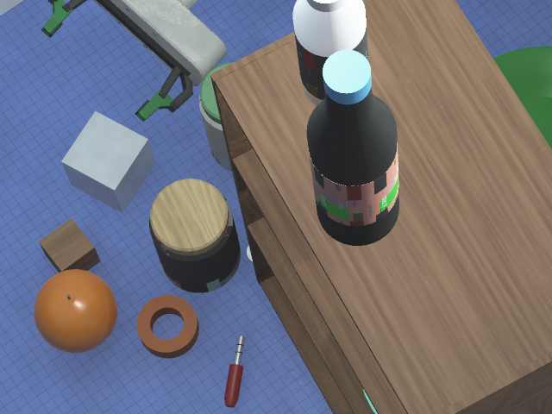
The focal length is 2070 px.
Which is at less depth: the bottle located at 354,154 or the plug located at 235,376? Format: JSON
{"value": "bottle"}

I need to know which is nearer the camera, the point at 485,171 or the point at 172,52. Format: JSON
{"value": "point at 485,171"}

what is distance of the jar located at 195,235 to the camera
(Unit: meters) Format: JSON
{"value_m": 1.88}

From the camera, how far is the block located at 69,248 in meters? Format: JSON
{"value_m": 1.96}

